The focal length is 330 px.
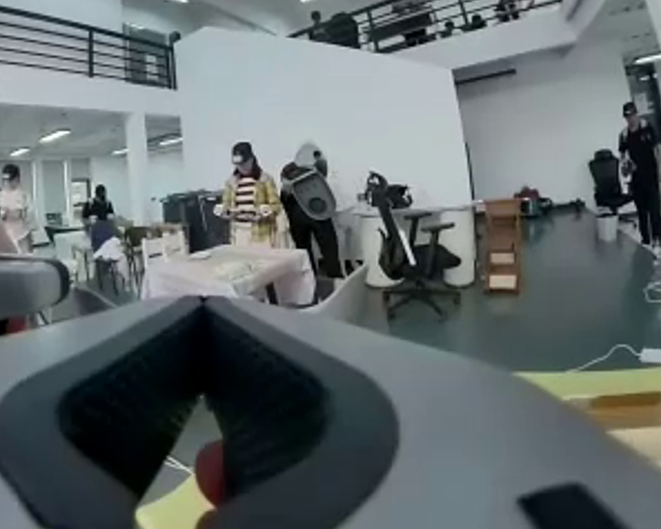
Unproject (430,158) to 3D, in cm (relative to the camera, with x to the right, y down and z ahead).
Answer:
(109.1, -103.9, 356.0)

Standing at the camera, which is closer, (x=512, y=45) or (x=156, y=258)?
(x=156, y=258)

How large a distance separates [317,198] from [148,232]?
8.463 ft

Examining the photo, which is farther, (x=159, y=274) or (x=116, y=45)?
(x=116, y=45)

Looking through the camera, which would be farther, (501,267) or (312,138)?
(312,138)

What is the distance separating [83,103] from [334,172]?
11.311 ft

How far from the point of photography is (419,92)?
11.058 ft

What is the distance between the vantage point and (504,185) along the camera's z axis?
18.864 feet

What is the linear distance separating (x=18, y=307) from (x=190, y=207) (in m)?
4.594

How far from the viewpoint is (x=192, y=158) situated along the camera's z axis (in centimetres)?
486.8

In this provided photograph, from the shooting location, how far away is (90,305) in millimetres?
1292

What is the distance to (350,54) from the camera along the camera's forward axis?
135.67 inches

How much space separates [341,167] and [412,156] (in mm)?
818

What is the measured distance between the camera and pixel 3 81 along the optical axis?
2.118m

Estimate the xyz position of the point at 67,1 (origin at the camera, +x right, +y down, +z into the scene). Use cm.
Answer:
(-348.4, -346.8, 261.6)

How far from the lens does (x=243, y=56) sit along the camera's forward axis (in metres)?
3.939

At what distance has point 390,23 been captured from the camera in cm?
474.0

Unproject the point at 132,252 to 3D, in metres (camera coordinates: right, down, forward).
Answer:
(-2.451, -0.017, 3.848)

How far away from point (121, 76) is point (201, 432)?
16.197 ft

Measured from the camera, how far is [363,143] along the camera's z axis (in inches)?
146.93

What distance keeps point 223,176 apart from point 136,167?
4.458 feet
